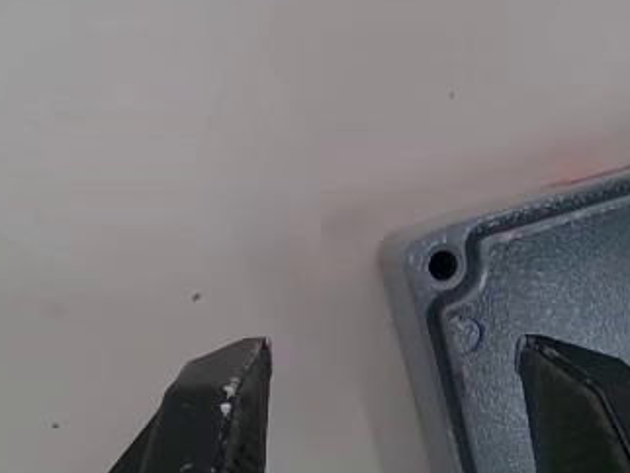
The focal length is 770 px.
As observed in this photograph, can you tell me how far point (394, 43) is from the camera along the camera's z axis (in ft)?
0.398

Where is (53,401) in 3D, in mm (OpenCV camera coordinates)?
(-39, 25, 114)

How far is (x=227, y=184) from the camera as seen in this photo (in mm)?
117

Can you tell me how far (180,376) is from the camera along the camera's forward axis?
82 mm

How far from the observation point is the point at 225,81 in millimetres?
117

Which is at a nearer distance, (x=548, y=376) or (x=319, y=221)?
(x=548, y=376)

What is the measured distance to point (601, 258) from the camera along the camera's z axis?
12.5 cm

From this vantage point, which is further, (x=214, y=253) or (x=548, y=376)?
(x=214, y=253)

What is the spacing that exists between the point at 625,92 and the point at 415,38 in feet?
0.122

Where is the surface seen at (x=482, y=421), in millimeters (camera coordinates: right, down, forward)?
(27, 29, 121)

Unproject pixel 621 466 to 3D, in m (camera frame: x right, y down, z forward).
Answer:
(0.027, 0.020, 0.066)

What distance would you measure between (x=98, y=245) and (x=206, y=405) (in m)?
0.049

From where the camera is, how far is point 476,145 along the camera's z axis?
0.407 ft

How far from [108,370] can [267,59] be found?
0.052 m

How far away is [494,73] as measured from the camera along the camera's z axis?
0.124 m

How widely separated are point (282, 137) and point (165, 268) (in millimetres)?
27

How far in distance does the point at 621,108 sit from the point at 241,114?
0.063 metres

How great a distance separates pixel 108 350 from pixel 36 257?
1.7 centimetres

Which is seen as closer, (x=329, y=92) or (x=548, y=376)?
(x=548, y=376)

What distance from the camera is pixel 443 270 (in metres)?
0.113

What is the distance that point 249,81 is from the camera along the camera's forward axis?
0.385 ft
